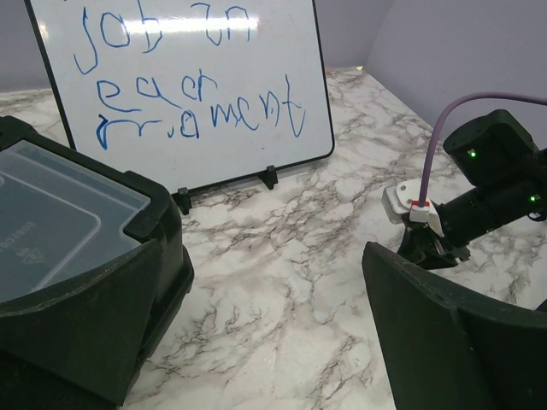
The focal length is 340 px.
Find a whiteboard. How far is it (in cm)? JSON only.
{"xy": [186, 94], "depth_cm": 46.7}
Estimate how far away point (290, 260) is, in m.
0.478
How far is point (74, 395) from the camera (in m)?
0.085
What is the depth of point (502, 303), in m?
0.085
